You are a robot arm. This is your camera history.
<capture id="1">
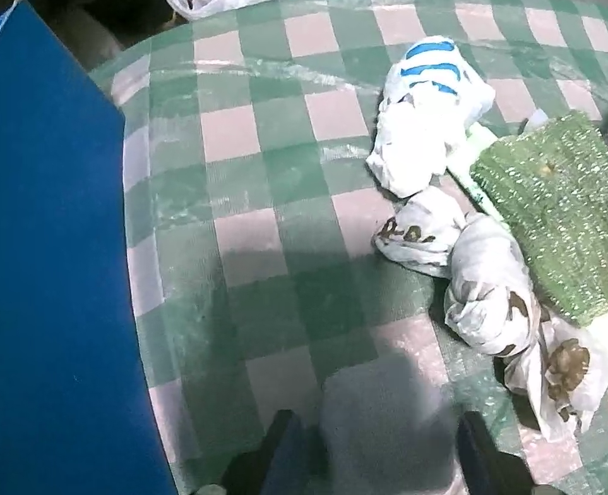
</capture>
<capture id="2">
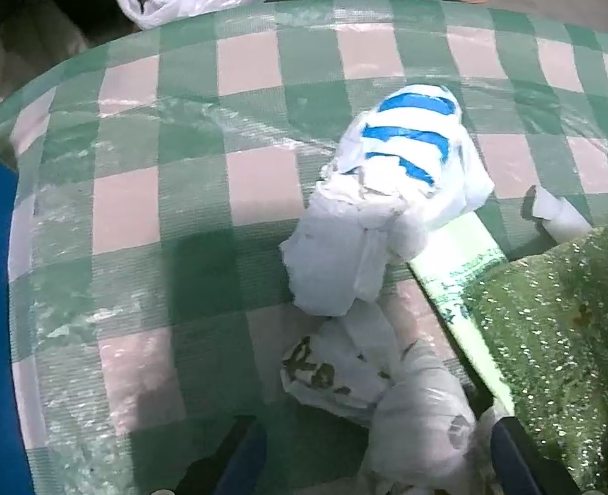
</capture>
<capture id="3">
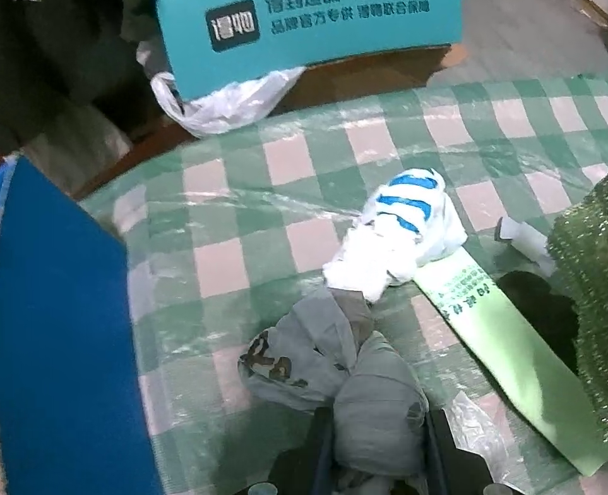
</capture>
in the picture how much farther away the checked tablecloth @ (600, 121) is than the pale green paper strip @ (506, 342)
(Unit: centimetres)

7.6 centimetres

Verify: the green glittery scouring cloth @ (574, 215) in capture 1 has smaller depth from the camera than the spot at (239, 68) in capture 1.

yes

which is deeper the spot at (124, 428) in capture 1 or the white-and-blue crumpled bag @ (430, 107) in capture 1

the white-and-blue crumpled bag @ (430, 107) in capture 1

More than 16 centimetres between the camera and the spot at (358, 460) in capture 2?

no

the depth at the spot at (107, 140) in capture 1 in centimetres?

18.8 centimetres

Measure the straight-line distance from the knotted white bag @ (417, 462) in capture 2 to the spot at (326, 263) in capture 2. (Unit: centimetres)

6.6 centimetres

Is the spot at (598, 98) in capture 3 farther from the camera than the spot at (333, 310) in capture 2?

yes

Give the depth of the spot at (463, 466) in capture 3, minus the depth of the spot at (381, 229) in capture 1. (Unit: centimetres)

-10.3 centimetres

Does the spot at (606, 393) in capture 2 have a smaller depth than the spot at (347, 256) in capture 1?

yes

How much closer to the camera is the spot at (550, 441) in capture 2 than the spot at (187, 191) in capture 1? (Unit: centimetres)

10.1 centimetres

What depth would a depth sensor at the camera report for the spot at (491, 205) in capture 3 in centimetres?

24.6 centimetres

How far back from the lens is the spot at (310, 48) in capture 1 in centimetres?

22.7 centimetres

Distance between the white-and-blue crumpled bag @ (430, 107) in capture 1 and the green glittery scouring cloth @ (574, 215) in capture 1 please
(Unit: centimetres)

8.5 centimetres

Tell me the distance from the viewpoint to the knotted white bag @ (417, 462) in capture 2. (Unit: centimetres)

9.2 centimetres

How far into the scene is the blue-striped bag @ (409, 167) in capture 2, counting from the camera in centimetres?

11.8 centimetres

